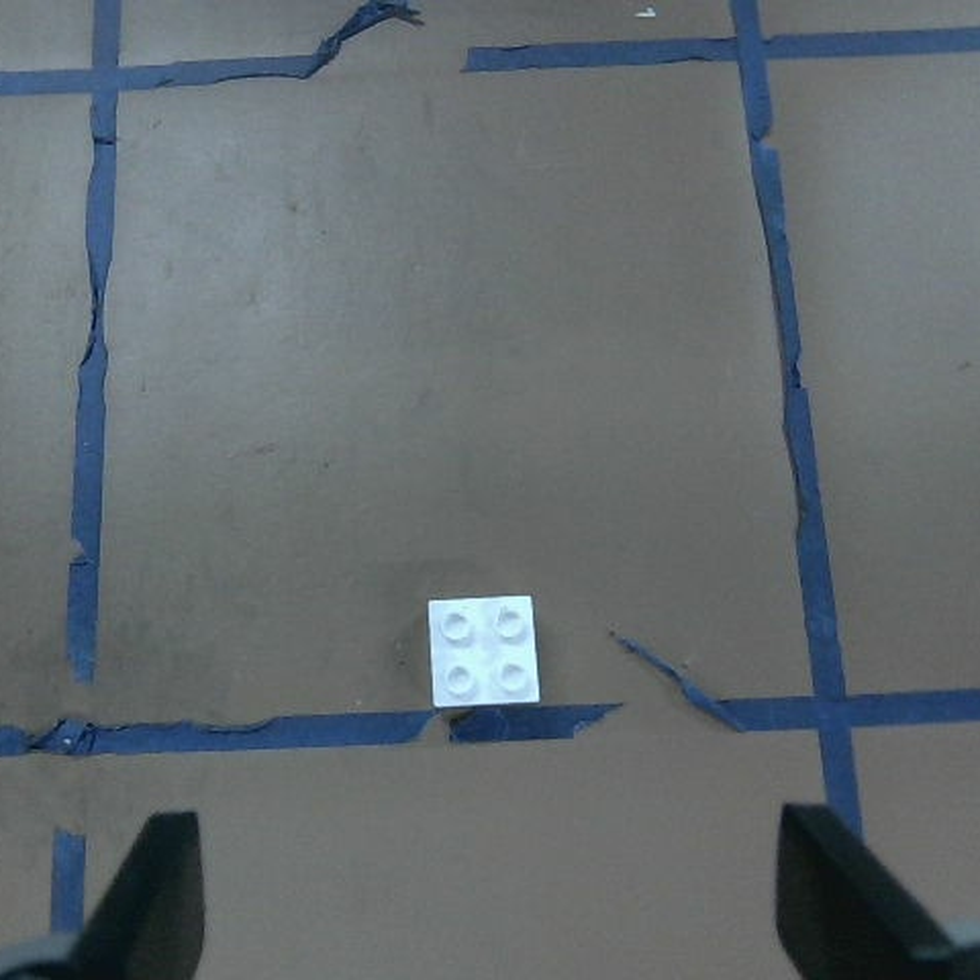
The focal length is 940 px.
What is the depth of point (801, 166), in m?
0.333
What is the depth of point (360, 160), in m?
0.340
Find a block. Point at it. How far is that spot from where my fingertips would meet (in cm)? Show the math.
Where the fingertips would meet: pixel (486, 838), depth ≈ 16.0 cm
Block: pixel (480, 638), depth ≈ 28.2 cm
Forward = object depth − fingertip depth = 28.2 − 16.0 = 12.2 cm
Right of the fingertips ≈ 0.7 cm
Down from the fingertips ≈ -1.4 cm
Straight-line distance = √(forward² + right² + down²) = √(12.2² + 0.7² + (-1.4)²) = 12.3 cm
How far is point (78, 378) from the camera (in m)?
0.326
